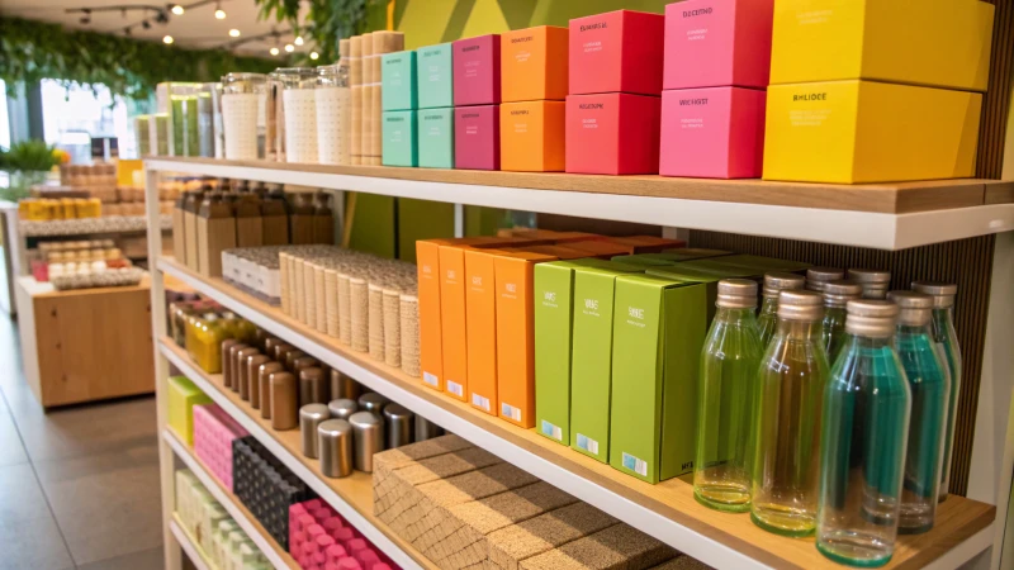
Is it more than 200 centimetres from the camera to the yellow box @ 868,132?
No
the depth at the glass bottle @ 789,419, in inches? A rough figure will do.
Approximately 39 inches
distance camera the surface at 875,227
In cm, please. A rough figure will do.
Approximately 87 centimetres
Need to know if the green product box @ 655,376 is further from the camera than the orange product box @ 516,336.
No
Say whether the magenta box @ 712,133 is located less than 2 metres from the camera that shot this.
Yes
